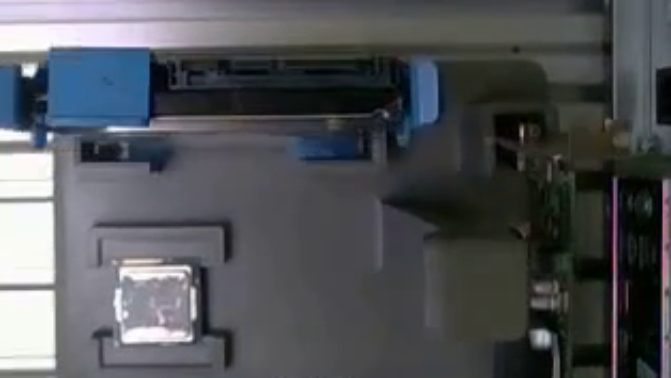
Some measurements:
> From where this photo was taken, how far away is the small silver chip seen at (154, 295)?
~35.5 centimeters.
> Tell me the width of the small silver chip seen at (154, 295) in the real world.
~3.6 centimeters.
